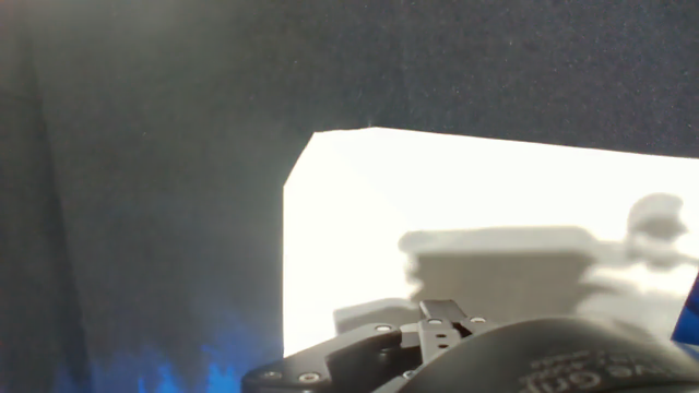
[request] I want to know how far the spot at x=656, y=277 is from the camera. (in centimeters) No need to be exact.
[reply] ~28 cm
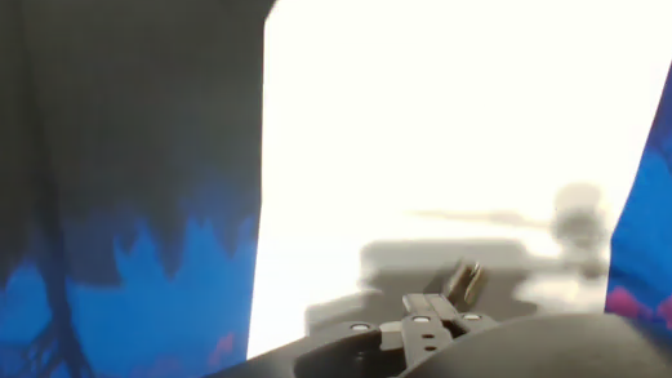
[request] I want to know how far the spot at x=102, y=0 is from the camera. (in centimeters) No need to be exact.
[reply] ~35 cm
